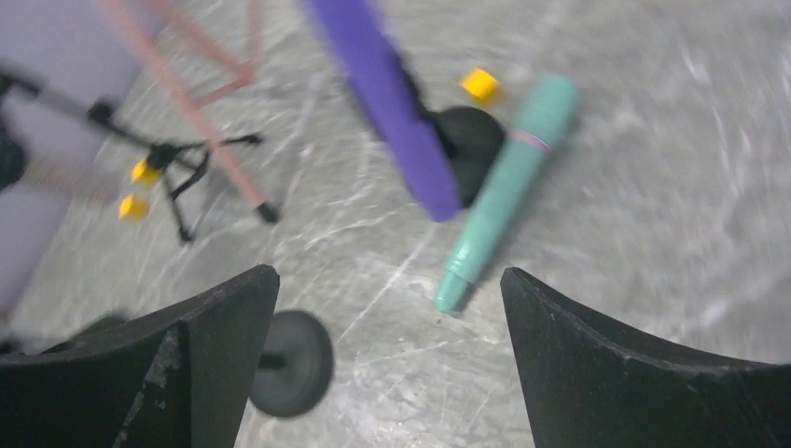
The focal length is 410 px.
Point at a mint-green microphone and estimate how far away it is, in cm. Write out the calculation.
Pixel: (542, 125)
Edges: (434, 301), (569, 81)
Apparent size = √((569 − 434)² + (301 − 81)²) = 258 px
Real size ≈ 23.0 cm
Depth = focal length × real size / apparent size = 410 × 23.0 / 258 = 36.6 cm
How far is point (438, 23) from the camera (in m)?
0.496
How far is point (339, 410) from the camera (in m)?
0.393
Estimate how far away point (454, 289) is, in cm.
35.9
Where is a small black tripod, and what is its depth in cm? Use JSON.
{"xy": [166, 153], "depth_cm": 51.0}
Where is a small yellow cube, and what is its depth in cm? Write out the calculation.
Pixel: (481, 84)
Edges: (470, 74), (493, 99)
Apparent size = √((493 − 470)² + (99 − 74)²) = 34 px
Real size ≈ 3.6 cm
Depth = focal length × real size / apparent size = 410 × 3.6 / 34 = 43.4 cm
